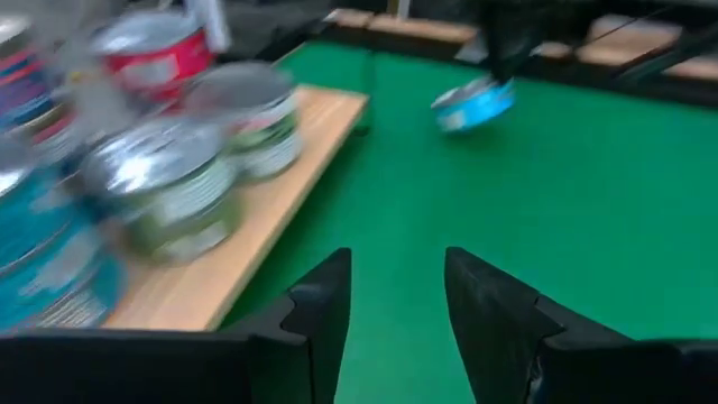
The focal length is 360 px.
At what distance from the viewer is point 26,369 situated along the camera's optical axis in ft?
0.12

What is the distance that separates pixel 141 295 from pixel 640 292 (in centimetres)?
35.6

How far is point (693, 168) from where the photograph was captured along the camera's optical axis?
386 mm

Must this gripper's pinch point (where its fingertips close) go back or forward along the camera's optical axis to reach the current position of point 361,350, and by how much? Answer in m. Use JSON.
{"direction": "forward", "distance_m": 0.137}

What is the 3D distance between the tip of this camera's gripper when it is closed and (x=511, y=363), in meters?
0.05

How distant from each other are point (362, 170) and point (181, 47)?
0.646ft

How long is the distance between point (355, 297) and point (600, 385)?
0.24 metres

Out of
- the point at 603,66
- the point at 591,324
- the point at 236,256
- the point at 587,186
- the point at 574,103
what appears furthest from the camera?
the point at 603,66

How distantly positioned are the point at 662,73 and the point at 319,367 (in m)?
0.67

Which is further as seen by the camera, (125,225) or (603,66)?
(603,66)

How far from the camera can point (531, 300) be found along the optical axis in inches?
2.88

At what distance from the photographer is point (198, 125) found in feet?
0.84

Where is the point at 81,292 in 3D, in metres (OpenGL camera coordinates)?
(-0.151, -0.047, -0.194)

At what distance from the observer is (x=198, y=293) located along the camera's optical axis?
0.751ft

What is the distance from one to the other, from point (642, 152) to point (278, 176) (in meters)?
0.40

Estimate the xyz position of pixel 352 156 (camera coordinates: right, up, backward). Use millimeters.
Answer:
(-11, 54, -406)

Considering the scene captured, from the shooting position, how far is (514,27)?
329 mm

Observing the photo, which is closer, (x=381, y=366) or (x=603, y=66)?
(x=381, y=366)

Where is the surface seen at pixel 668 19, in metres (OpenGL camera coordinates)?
(0.587, 0.356, -0.691)

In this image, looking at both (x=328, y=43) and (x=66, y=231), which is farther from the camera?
(x=328, y=43)

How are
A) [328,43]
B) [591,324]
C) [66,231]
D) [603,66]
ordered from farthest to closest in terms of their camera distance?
[328,43] > [603,66] > [66,231] > [591,324]

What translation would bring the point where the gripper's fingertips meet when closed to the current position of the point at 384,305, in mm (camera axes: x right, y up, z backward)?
(6, -56, -161)

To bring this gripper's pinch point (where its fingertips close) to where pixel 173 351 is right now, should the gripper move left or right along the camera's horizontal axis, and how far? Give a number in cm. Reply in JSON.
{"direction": "left", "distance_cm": 2.9}

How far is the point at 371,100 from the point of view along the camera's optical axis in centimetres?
49.7

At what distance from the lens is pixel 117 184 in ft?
0.70

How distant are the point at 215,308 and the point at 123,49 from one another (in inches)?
8.41

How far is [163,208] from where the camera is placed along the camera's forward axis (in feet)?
0.70
